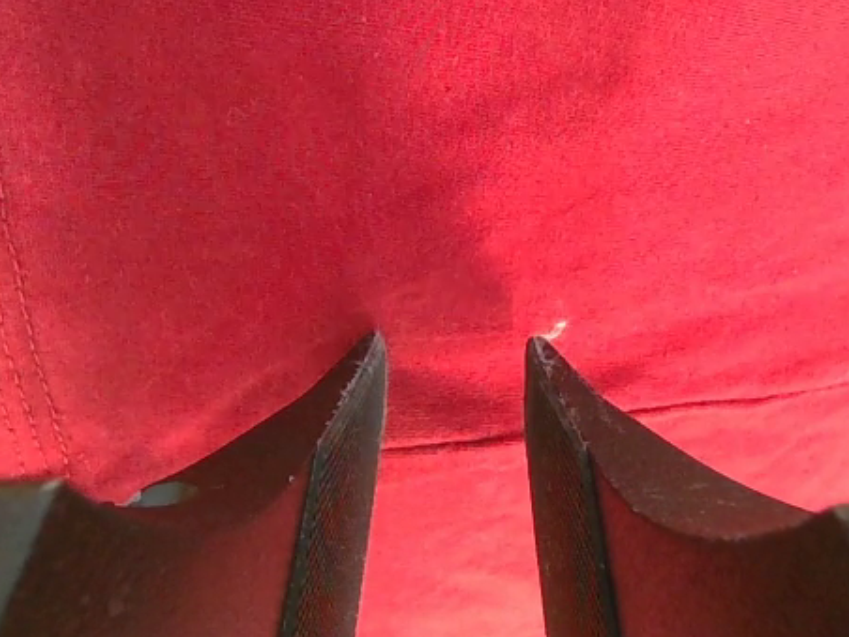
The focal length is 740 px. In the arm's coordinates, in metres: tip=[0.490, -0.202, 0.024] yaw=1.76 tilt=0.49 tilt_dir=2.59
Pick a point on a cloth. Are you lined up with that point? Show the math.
Cloth: pixel (226, 87)
Spot straight below the gripper: (441, 334)
Error right in the picture ≈ -0.036 m
Error up in the picture ≈ 0.057 m
Picture right, in the arm's axes = (cos(yaw), sin(yaw)) = (cos(1.76), sin(1.76)) = (-0.188, 0.982)
Picture up, in the arm's axes = (-sin(yaw), cos(yaw)) = (-0.982, -0.188)
Move = error right × picture right + error up × picture up = -0.036 × (-0.188, 0.982) + 0.057 × (-0.982, -0.188) = (-0.049, -0.046) m
New position = tip + move = (0.490, -0.202) + (-0.049, -0.046) = (0.441, -0.248) m
Length of the move = √((-0.049)² + (-0.046)²) = 0.067 m
Lined up (within 0.02 m)? 0.067 ≥ 0.02, so no
